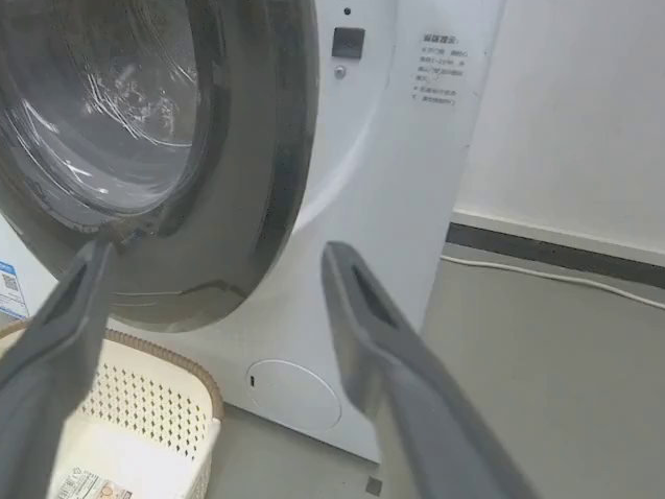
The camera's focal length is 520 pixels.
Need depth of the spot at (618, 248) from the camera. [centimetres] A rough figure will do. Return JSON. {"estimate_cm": 98}
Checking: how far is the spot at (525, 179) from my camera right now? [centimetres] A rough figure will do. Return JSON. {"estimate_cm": 96}
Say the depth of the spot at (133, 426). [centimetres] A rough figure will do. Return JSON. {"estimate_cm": 61}
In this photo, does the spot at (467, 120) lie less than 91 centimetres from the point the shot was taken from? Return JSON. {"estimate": true}
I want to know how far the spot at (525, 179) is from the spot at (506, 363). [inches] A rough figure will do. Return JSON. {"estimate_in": 13}
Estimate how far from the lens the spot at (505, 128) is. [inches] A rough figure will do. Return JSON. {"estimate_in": 36}
